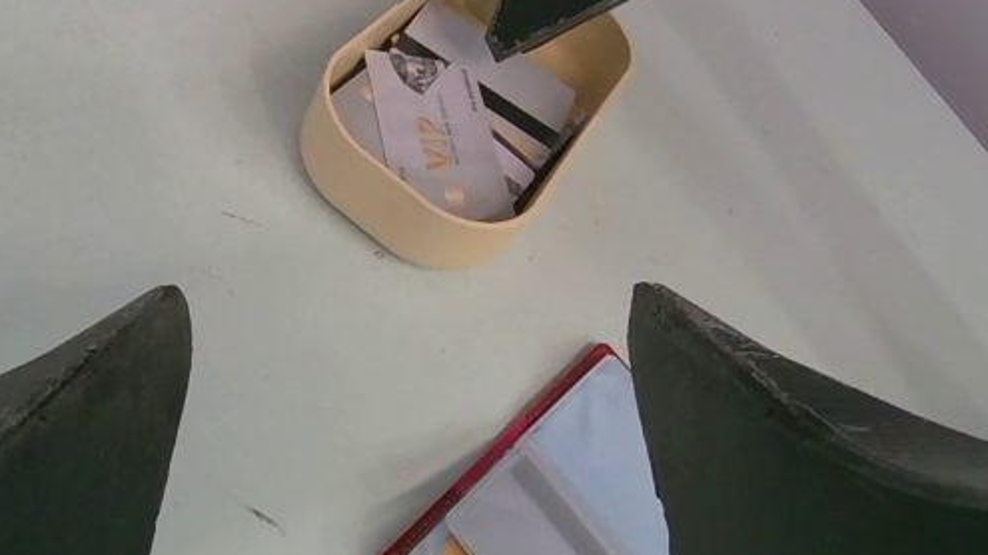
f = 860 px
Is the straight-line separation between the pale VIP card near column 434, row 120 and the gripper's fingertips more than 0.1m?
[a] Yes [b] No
[a]
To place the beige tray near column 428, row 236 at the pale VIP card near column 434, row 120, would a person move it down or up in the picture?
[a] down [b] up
[b]
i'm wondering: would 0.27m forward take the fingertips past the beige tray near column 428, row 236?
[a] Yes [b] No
[a]
